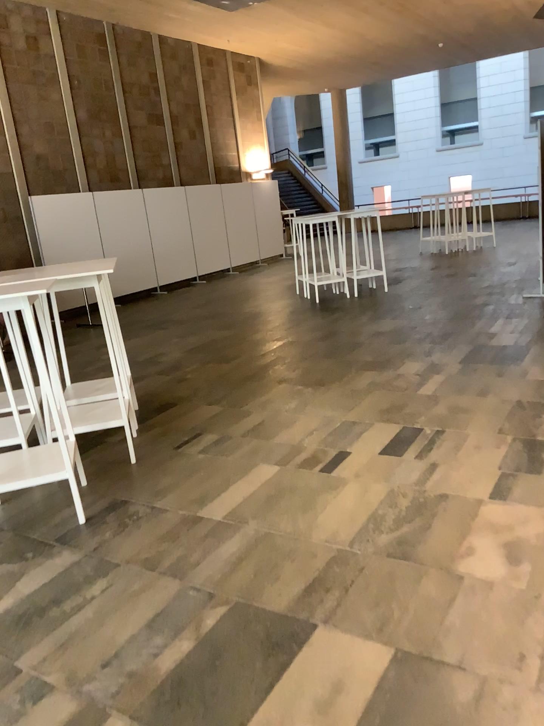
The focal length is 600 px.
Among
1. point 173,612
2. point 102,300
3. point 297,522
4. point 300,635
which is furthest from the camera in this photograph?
point 102,300

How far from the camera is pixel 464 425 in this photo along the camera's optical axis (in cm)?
362

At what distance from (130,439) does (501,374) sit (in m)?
2.67

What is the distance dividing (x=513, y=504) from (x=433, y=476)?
0.45m

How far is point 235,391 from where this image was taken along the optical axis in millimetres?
4777

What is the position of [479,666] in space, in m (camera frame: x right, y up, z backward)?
(0.64, -0.95, -1.85)

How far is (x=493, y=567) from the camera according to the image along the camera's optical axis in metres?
2.30

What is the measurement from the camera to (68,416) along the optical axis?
3.45m

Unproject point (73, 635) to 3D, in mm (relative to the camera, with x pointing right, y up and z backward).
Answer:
(-716, -1018, -2188)

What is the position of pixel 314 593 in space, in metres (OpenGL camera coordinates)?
(0.17, -0.90, -2.27)

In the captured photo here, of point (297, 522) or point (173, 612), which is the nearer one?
point (173, 612)

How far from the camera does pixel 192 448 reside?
3.78m

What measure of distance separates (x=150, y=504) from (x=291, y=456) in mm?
862

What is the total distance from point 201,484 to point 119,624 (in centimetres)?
111

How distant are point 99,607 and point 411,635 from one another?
1.18 meters

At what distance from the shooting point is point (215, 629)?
2.14 metres

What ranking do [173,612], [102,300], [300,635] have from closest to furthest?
1. [300,635]
2. [173,612]
3. [102,300]

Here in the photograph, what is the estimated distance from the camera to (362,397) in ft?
14.3

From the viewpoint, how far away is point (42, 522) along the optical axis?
305 cm

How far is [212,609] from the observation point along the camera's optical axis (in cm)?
225

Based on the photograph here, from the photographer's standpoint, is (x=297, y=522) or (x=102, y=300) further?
(x=102, y=300)

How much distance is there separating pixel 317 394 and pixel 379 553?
2116mm
